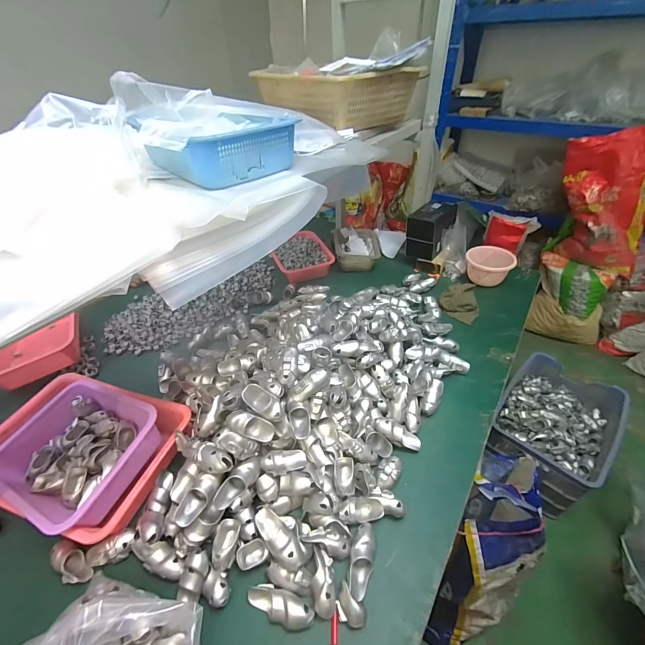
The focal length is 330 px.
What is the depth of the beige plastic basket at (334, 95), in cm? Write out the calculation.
Endpoints: (249, 76), (420, 73)
Real size ≈ 44.0 cm
Size in the image = √((420 - 249)² + (76 - 73)²) = 171 px
Distance from the camera = focal length × real size / size in the image = 330 × 44.0 / 171 = 84.9 cm
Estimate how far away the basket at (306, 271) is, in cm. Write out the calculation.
Endpoints: (283, 274), (323, 242)
Real size ≈ 18.8 cm
Size in the image = √((323 - 283)² + (274 - 242)²) = 51 px
Distance from the camera = focal length × real size / size in the image = 330 × 18.8 / 51 = 121.6 cm
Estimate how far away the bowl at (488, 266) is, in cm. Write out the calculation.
Endpoints: (465, 262), (517, 262)
Real size ≈ 16.9 cm
Size in the image = 517 - 465 = 52 px
Distance from the camera = focal length × real size / size in the image = 330 × 16.9 / 52 = 107.2 cm
